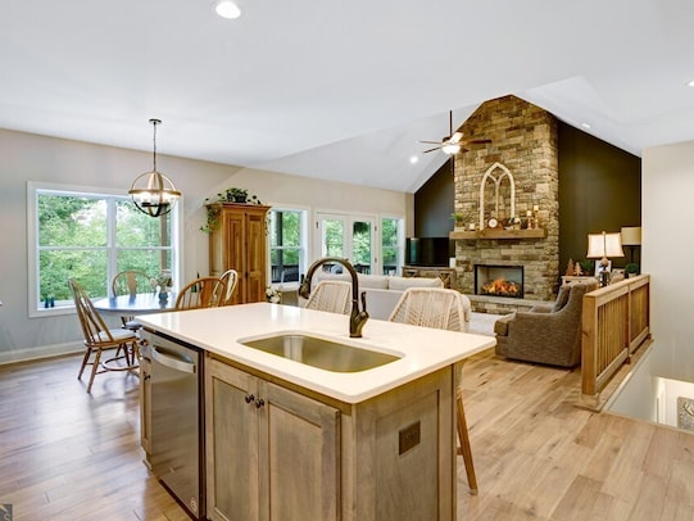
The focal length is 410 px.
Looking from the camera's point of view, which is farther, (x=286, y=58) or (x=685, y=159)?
(x=685, y=159)

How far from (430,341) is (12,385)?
13.4 ft

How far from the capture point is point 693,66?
2755mm

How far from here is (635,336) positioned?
15.6 feet

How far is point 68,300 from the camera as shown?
4977 mm

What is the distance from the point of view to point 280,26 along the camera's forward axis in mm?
2378

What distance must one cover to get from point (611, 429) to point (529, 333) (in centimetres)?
158

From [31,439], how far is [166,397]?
1488 mm

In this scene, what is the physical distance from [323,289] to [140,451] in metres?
1.60

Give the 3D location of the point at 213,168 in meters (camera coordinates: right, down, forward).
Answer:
(-2.04, -1.40, 6.18)

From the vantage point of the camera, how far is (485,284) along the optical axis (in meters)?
8.45

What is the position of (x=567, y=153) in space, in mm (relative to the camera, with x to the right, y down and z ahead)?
(4168, -2028, 7750)

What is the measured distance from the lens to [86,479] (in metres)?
2.31

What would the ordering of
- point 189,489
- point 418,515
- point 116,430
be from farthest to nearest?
point 116,430 > point 189,489 > point 418,515

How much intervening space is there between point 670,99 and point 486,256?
4994 millimetres

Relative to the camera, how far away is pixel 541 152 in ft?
24.4

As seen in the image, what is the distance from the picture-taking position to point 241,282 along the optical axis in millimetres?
5879

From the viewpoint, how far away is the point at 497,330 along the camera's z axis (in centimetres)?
479

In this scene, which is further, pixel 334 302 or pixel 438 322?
pixel 334 302

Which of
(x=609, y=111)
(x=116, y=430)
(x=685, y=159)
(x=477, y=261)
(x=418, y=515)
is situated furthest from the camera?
(x=477, y=261)

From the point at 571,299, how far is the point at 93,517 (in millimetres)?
4349

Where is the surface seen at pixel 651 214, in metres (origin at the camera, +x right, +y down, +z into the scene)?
(3.73, -0.56, 5.06)

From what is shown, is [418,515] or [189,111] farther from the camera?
[189,111]
